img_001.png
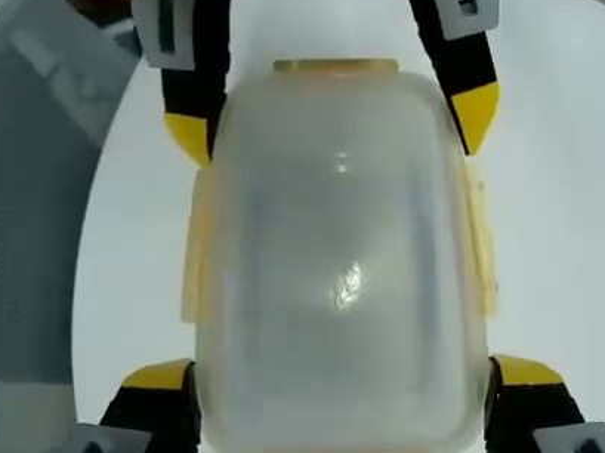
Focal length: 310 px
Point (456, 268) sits 4.9 in from the camera.
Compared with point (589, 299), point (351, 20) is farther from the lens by 3.8 in.
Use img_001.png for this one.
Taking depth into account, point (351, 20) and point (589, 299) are 12.5 in apart.
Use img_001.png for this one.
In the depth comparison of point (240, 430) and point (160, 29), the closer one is point (160, 29).
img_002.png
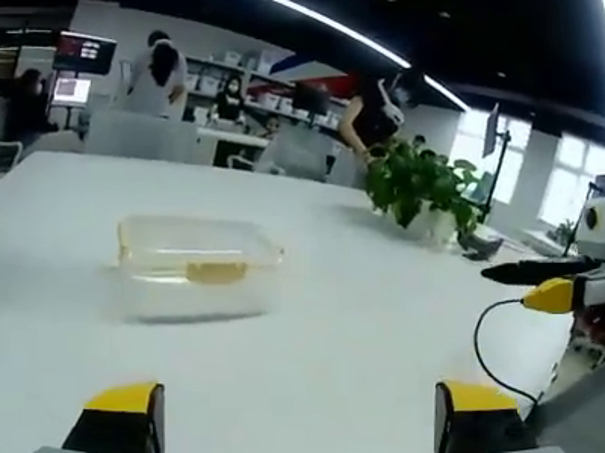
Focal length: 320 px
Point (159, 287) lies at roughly 11.2 in from the camera.
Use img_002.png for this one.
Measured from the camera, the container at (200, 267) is 11.4 in away.
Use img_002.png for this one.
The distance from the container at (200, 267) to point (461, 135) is 247.5 in.
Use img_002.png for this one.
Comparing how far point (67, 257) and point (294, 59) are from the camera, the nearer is point (67, 257).
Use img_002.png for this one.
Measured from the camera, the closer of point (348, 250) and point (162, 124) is point (348, 250).
